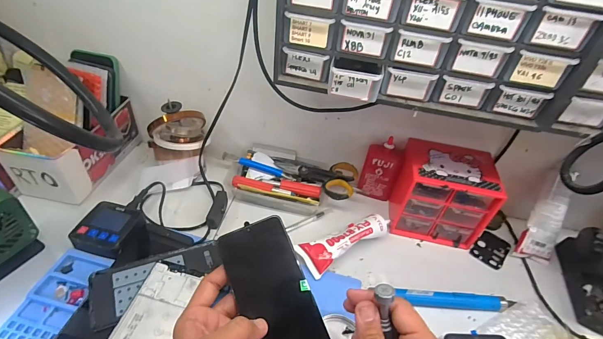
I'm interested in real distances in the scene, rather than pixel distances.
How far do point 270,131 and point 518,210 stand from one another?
428mm

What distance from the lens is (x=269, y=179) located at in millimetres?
546

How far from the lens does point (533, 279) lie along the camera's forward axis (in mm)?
477

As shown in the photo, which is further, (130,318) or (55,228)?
(55,228)

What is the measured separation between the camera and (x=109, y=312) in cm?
36.3

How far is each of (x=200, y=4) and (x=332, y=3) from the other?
23.5cm

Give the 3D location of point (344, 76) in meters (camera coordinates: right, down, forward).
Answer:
(0.042, -0.092, 0.324)

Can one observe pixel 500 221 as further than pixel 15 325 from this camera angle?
Yes

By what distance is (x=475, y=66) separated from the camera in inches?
12.59

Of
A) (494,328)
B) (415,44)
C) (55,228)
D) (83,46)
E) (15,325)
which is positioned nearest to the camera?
(415,44)

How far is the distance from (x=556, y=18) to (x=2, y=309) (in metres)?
0.66

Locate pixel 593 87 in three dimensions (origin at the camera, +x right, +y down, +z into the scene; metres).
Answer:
(0.277, -0.077, 0.314)

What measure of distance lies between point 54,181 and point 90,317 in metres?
0.22

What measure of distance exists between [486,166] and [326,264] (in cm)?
27.3

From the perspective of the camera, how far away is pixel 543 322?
16.34 inches

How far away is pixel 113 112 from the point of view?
53.5 cm

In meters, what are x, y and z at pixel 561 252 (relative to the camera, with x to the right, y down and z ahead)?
(0.400, 0.128, 0.507)

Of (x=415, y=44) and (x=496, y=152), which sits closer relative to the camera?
(x=415, y=44)

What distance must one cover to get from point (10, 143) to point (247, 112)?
0.34 metres

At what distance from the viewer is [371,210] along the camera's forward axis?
21.97 inches

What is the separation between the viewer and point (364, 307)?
288mm

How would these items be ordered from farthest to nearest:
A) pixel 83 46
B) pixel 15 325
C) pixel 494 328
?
pixel 83 46 → pixel 494 328 → pixel 15 325

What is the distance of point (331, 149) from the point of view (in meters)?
0.55
